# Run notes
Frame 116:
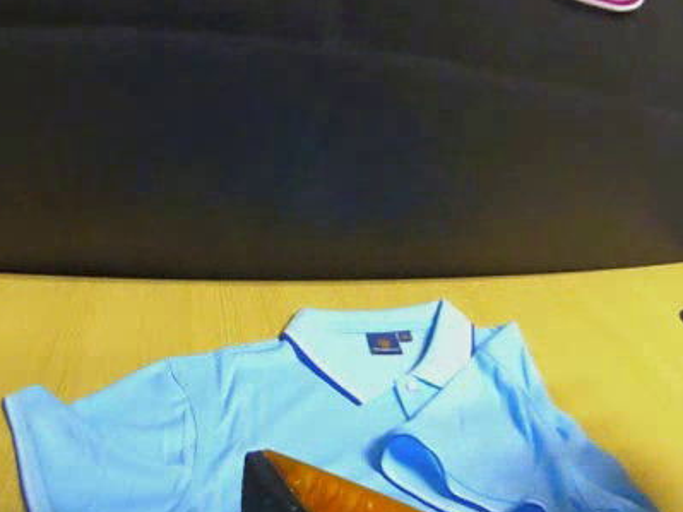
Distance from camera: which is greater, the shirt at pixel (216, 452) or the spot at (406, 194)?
spot at (406, 194)
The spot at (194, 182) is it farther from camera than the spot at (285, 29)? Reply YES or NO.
YES
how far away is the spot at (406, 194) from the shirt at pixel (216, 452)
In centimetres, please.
27.6
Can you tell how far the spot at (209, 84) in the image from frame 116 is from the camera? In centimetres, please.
33.7
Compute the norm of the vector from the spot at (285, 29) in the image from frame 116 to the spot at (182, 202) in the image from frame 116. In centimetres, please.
16.8
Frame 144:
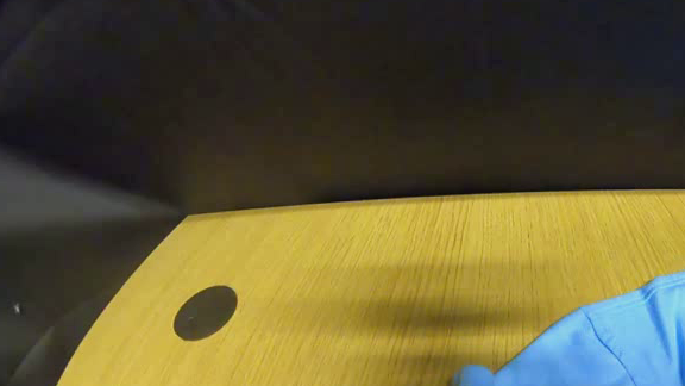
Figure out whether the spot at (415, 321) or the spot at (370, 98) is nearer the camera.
spot at (415, 321)
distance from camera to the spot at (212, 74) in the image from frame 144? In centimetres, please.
22.8
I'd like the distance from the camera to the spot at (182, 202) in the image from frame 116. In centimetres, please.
40.0
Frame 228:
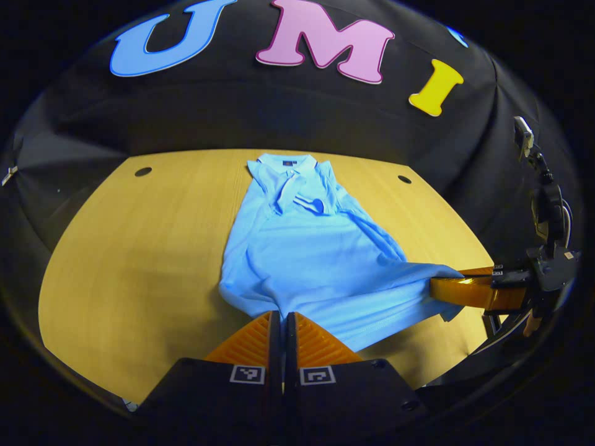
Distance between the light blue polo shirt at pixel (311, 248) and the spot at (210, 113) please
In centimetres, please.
46.3
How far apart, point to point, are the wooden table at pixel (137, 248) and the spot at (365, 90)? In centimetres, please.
70.2
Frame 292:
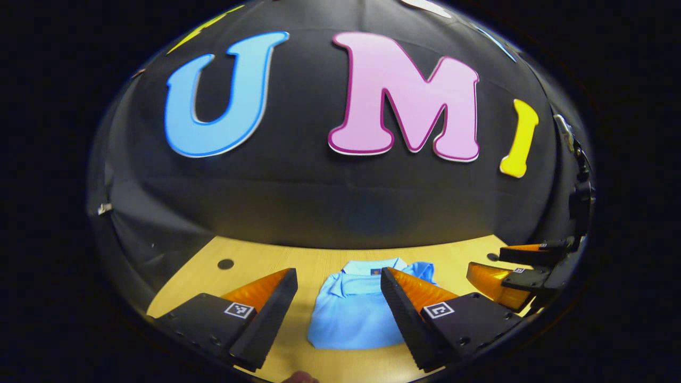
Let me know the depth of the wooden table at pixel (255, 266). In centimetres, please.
36.1
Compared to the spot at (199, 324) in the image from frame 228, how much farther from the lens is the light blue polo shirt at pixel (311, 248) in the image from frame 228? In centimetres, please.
12.4
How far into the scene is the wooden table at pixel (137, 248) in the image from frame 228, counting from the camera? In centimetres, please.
24.5
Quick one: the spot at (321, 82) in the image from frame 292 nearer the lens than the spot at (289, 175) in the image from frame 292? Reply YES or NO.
YES
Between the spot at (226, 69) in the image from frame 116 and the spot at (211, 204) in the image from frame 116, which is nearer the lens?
spot at (226, 69) in the image from frame 116
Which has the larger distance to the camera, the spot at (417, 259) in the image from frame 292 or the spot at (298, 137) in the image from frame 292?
spot at (417, 259) in the image from frame 292
